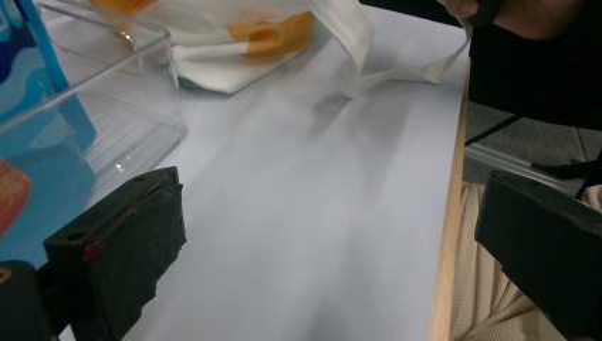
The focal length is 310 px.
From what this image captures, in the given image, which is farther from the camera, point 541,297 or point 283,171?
point 283,171

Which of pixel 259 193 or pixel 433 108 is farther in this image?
pixel 433 108

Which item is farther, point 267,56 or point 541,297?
point 267,56

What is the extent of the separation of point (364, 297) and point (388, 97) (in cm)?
19.8

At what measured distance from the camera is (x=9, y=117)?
5.02 inches

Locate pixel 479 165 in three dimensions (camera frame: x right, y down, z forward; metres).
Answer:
(0.677, -0.021, 1.166)

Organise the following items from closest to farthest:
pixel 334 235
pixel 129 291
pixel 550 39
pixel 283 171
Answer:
pixel 129 291
pixel 334 235
pixel 283 171
pixel 550 39

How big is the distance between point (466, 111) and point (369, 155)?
0.418 ft

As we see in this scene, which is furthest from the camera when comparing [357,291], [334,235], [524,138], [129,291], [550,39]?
[524,138]

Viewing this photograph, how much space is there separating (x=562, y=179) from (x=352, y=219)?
129.5 cm

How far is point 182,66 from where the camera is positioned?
250 millimetres

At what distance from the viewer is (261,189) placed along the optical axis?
0.208 meters

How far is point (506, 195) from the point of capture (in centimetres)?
7.7

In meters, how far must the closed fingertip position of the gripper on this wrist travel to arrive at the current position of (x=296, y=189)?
0.098

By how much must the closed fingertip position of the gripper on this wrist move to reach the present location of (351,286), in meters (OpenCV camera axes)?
(0.018, 0.056, 0.056)

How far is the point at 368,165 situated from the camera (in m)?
0.233

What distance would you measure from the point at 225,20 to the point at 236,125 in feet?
0.288

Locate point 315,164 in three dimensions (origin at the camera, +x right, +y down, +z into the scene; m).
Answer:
(0.011, -0.005, 0.229)

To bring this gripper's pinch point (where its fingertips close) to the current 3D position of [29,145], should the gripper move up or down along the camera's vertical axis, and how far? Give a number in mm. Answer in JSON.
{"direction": "up", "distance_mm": 19}

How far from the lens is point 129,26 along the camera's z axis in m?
0.233

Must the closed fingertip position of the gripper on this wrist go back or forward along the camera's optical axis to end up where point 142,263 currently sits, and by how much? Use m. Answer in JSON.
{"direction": "back", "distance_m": 0.042}

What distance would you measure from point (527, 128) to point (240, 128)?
1.517 metres

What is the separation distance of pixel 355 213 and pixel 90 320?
0.161 m

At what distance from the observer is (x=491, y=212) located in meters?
0.081

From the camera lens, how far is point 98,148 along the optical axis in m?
0.181

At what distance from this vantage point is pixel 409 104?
292 millimetres

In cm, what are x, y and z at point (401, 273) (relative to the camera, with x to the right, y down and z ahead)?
(5.7, 5.9, 17.7)
